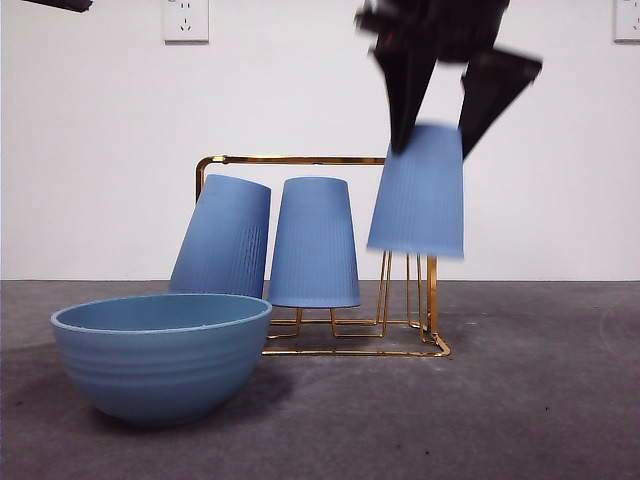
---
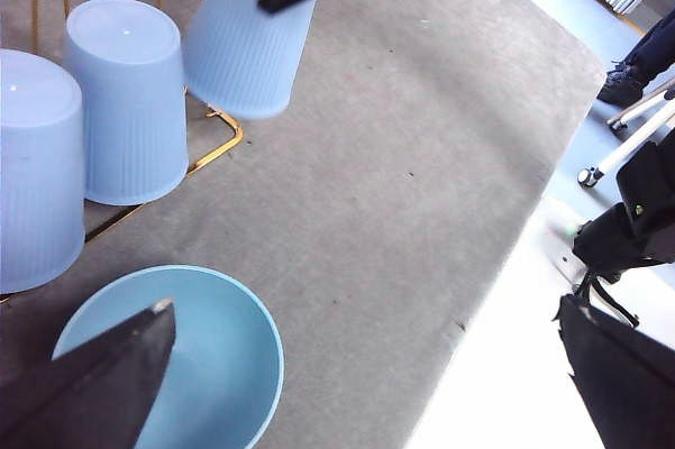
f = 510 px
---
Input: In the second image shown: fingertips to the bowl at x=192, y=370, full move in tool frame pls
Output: 11 cm to the left, 15 cm down and 16 cm forward in the hand's frame.
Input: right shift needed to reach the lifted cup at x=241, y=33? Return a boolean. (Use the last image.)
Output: False
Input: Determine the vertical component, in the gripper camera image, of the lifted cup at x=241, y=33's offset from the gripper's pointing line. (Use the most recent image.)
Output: Should be 5 cm up.
